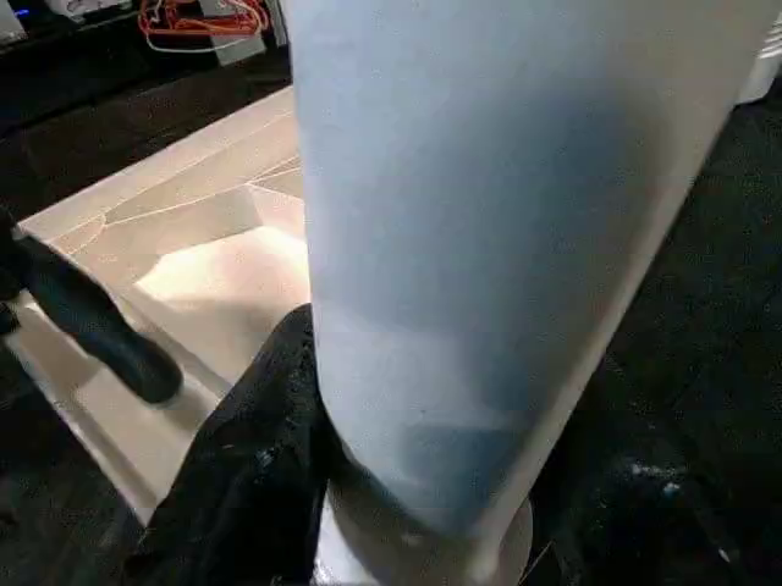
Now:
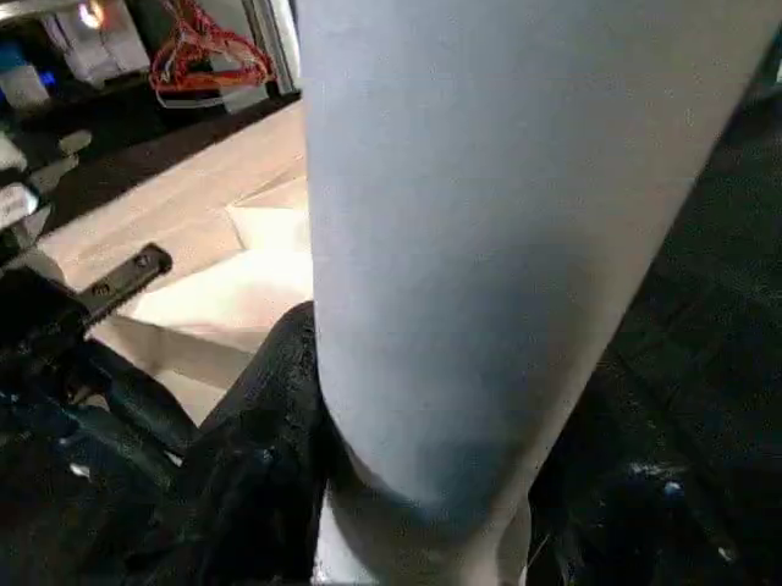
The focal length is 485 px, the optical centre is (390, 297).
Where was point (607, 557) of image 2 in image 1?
on the gripper
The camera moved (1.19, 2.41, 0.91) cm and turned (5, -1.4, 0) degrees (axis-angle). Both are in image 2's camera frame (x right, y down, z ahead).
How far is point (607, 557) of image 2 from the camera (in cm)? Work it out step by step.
Same point in image 1: it moves with the camera, so can't triangulate
Estimated depth ~ 6.3 cm
